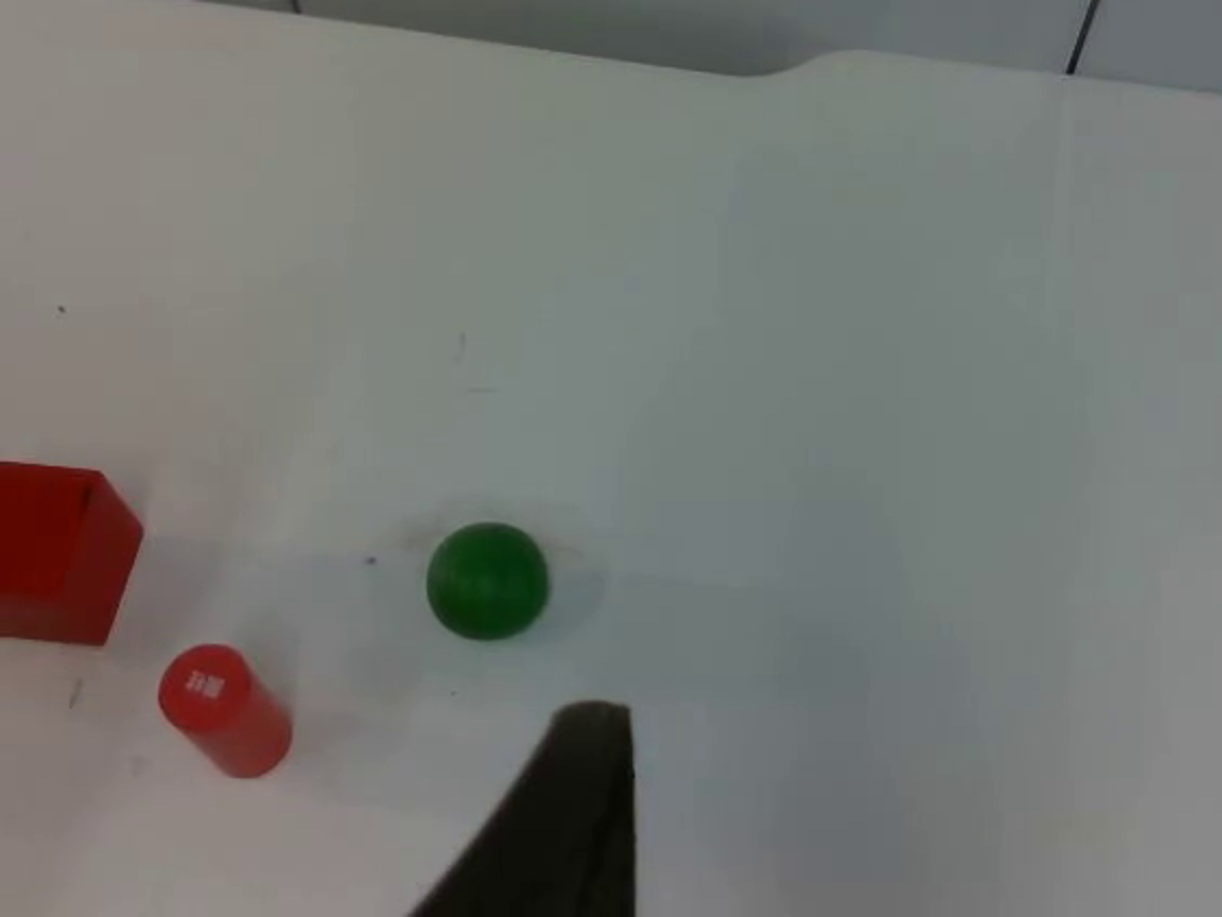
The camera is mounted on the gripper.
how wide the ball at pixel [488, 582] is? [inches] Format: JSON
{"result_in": 1.8}

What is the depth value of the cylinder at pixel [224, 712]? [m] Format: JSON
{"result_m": 0.424}

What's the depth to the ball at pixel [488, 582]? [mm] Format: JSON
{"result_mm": 476}

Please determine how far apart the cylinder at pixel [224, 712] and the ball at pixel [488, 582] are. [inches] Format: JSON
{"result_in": 3.9}

